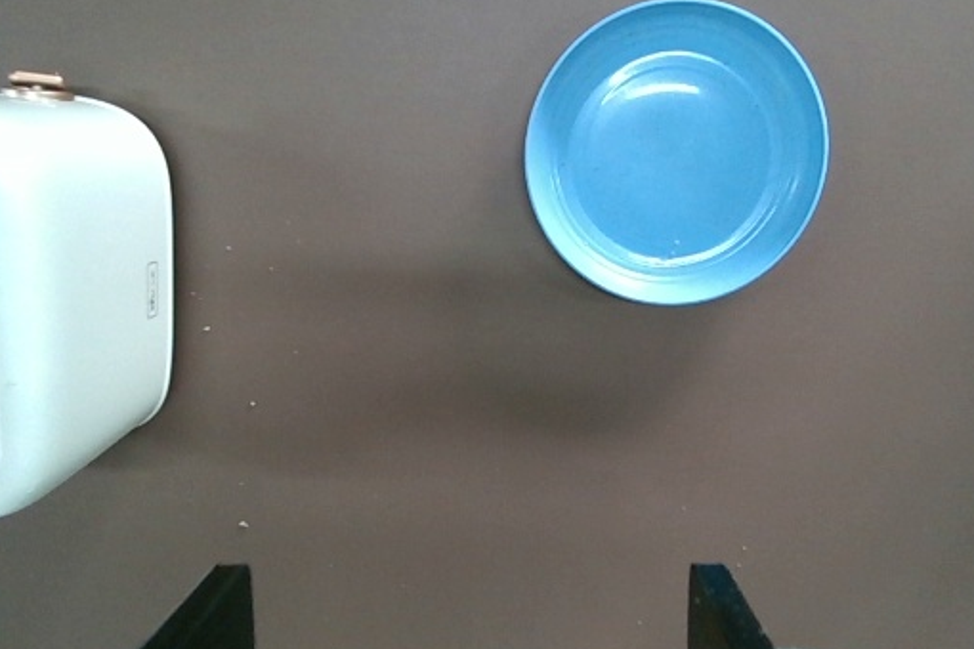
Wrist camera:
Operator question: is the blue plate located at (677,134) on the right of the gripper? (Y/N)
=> Y.
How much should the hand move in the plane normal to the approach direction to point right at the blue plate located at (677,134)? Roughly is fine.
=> Go 11 cm right and 14 cm up.
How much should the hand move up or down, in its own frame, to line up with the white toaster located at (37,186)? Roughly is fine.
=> Move the gripper 10 cm up.
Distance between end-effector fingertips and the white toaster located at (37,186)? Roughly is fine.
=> Roughly 33 cm.
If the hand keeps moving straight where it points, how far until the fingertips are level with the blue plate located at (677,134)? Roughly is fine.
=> The blue plate located at (677,134): 35 cm.
